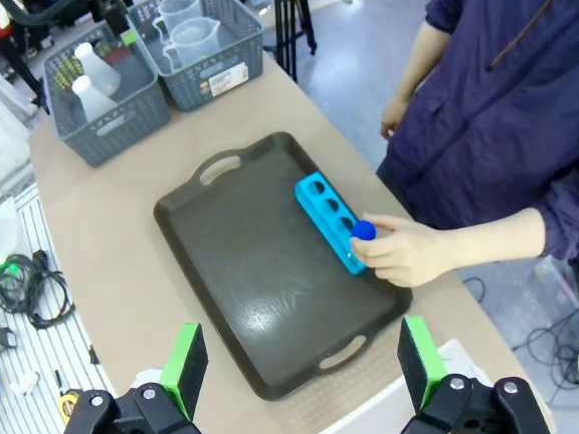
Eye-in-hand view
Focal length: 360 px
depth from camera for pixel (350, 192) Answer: 63.9 centimetres
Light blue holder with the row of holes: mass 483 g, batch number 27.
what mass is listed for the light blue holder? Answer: The light blue holder's mass is listed as 483 g.
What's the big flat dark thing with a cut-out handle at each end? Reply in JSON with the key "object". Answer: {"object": "tray"}
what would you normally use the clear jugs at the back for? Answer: Holding and pouring liquids
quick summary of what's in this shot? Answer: A person's hand is holding a small blue item at a light blue holder on a worktable, with grey baskets at the back and gripper fingers at the bottom edge.
